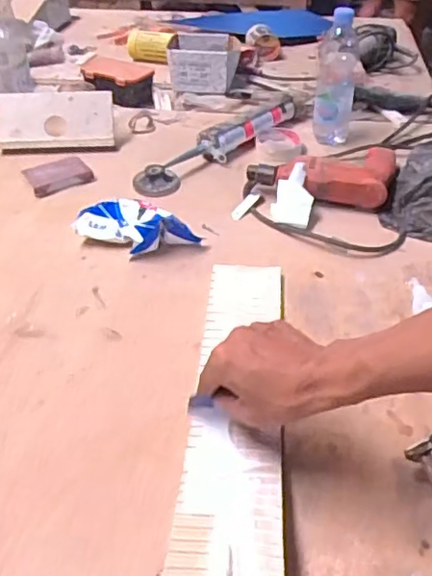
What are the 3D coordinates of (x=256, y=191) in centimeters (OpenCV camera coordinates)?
(6.3, -15.0, 91.1)

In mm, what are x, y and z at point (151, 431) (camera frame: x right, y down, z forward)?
(-64, 141, 626)

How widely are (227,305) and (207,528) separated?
284 millimetres

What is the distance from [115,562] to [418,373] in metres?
0.30

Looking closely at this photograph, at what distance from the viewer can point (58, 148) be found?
3.293ft

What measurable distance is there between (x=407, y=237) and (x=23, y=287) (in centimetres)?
52.5

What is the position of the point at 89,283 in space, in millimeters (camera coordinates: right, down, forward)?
(-160, -8, 770)

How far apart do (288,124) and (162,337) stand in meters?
0.55

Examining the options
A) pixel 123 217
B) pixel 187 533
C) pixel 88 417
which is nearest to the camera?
pixel 187 533

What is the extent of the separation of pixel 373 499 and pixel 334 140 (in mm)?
677

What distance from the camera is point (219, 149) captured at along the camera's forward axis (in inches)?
38.65

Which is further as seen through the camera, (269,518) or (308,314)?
(308,314)

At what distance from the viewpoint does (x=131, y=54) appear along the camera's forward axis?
4.289 feet

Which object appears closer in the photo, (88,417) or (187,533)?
(187,533)

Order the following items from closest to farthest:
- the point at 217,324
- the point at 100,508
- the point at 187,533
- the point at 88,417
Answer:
1. the point at 187,533
2. the point at 100,508
3. the point at 88,417
4. the point at 217,324

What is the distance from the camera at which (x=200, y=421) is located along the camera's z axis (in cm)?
60.9

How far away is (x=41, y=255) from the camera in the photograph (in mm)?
810

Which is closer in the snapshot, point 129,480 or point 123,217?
point 129,480

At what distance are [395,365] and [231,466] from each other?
0.20 meters

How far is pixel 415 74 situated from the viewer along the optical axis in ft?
4.17

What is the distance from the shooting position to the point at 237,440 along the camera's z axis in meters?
0.59

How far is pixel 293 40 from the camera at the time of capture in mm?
1357

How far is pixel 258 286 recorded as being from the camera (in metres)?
0.76
